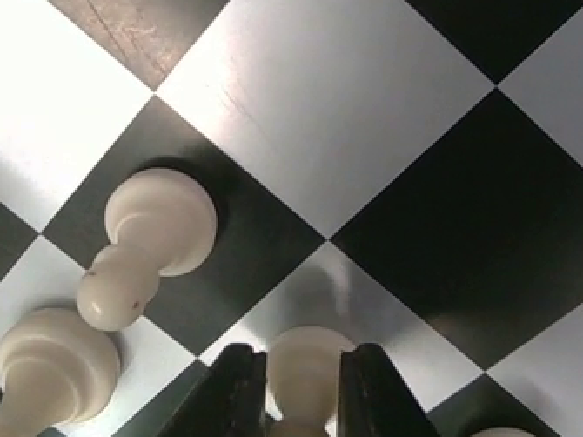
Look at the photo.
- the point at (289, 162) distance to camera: 3.7 inches
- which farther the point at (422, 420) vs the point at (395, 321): the point at (395, 321)
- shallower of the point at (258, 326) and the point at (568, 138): the point at (568, 138)
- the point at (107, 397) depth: 4.4 inches
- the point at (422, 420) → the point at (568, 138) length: 1.5 inches
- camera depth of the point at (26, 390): 4.1 inches
